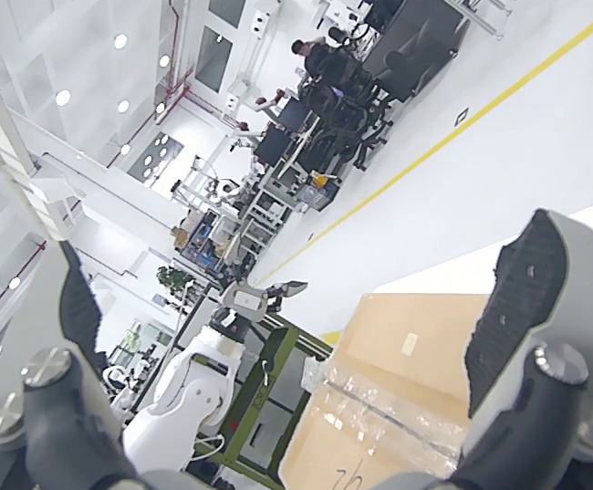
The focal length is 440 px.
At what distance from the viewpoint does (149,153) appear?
6142 mm

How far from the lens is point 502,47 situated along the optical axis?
3083 millimetres

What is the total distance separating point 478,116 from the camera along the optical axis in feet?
9.226

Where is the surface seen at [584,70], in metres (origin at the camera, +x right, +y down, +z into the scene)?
(1.378, -0.831, 1.936)

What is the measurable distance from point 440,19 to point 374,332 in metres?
4.173

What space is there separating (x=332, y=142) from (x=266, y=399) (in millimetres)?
3317

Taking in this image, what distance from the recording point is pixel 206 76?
6110 mm

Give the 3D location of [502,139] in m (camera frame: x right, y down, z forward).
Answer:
(1.156, -0.594, 2.364)

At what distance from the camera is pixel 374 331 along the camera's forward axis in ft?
1.597

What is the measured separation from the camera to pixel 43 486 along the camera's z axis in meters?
0.065

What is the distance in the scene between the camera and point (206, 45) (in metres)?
6.020

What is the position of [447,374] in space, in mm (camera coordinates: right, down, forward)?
(115, 100, 334)

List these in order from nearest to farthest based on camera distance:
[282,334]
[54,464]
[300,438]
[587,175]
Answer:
[54,464], [300,438], [587,175], [282,334]

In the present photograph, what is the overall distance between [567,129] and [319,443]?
6.400 feet

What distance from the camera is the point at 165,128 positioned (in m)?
6.131

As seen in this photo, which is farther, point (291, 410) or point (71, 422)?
point (291, 410)

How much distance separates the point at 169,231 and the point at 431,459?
5790 mm

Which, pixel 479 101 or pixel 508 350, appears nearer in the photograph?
pixel 508 350

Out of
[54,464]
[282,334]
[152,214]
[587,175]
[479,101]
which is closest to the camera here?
[54,464]

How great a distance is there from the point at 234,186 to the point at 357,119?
6.674 feet

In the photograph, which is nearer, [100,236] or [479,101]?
[479,101]

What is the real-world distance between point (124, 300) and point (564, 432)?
22.420 feet

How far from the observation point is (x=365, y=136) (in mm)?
4701
